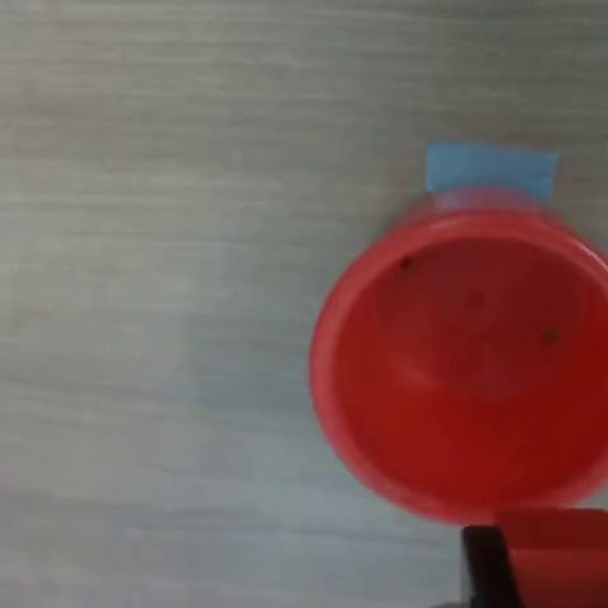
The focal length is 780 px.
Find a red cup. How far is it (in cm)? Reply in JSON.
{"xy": [486, 352], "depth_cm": 28.3}
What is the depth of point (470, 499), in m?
0.231
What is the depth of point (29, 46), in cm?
26.6
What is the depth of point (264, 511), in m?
0.325
